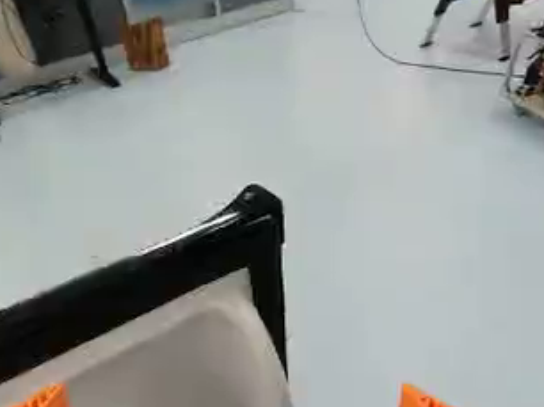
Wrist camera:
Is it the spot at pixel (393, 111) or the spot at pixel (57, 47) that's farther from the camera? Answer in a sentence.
Checking the spot at pixel (393, 111) against the spot at pixel (57, 47), the farther from the camera turns out to be the spot at pixel (57, 47).

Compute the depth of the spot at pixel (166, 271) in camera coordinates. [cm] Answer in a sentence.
The range from the camera to the spot at pixel (166, 271) is 25 centimetres.

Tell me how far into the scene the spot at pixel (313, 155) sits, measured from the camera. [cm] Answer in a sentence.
The image puts the spot at pixel (313, 155) at a depth of 212 centimetres.

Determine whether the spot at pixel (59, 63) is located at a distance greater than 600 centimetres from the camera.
No.

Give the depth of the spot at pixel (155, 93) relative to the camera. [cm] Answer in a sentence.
The distance between the lens and the spot at pixel (155, 93) is 308 centimetres.

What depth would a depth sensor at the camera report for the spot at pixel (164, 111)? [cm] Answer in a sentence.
The image puts the spot at pixel (164, 111) at a depth of 279 centimetres.

